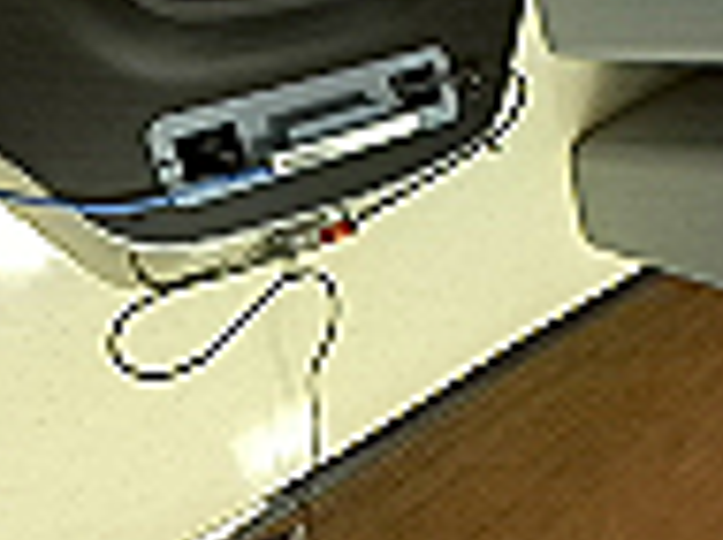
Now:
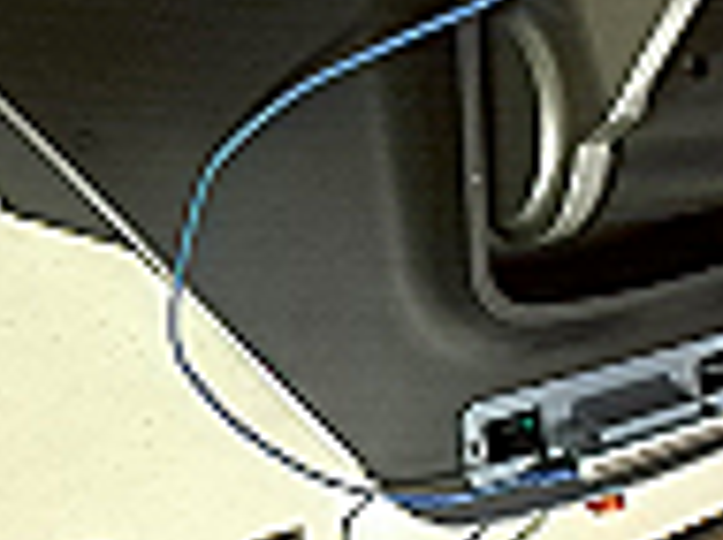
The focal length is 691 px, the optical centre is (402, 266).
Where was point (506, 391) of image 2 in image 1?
[187, 110]
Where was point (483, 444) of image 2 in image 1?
[176, 161]
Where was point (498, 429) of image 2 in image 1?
[192, 147]
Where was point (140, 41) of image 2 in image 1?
out of view
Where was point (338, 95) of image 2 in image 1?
out of view
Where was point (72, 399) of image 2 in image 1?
out of view
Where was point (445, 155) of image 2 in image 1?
out of view
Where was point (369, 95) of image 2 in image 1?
out of view
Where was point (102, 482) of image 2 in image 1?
out of view
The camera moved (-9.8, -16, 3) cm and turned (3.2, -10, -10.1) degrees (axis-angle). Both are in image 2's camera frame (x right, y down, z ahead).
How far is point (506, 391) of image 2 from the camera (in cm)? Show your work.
Same point in image 1: (187, 110)
Lens distortion: small
With the camera's turn undone = (187, 110) rotated by (-3.2, 10, 10.1) degrees = (340, 131)
Shift in y = 131 − 391 = -260 px
Pixels from centre = 131 − 266 = -135 px
Depth = (focal length × move down − pixels from centre × move ahead) ÷ shift = (691 × (-16) − (-135) × 3) ÷ (-260) = (-11056 − (-405)) ÷ (-260) = -10651 ÷ (-260) = 41.0 cm
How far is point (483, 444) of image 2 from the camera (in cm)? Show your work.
Same point in image 1: (176, 161)
Lens distortion: small
With the camera's turn undone = (176, 161) rotated by (-3.2, 10, 10.1) degrees = (321, 177)
Shift in y = 177 − 444 = -267 px
Pixels from centre = 177 − 266 = -89 px
Depth = (focal length × move down − pixels from centre × move ahead) ÷ shift = (691 × (-16) − (-89) × 3) ÷ (-267) = (-11056 − (-267)) ÷ (-267) = -10789 ÷ (-267) = 40.4 cm
